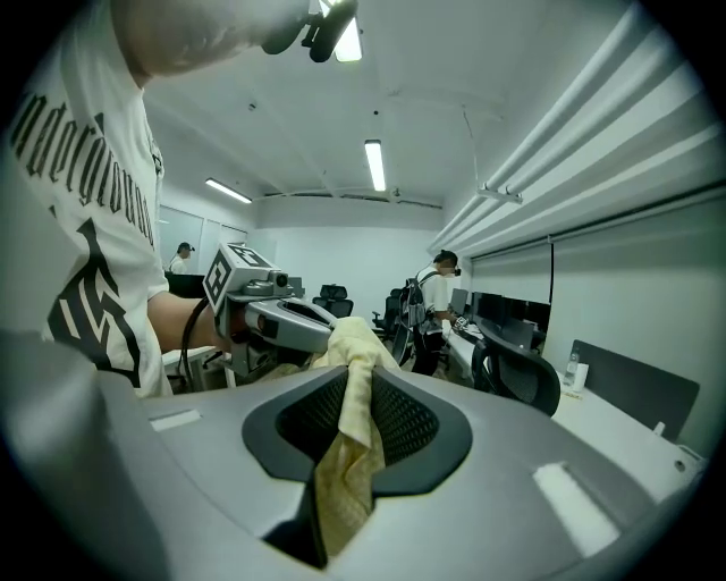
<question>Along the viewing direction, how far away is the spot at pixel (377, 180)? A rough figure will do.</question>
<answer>8 feet.</answer>
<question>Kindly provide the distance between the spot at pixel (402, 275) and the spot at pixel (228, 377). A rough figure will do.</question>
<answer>12 feet.</answer>
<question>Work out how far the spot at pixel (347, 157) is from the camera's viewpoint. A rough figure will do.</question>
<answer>9 feet.</answer>
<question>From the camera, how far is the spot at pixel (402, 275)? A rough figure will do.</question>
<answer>13 feet.</answer>
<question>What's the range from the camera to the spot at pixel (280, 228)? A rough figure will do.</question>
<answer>14 feet.</answer>
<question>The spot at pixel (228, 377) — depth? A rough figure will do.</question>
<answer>3 feet.</answer>
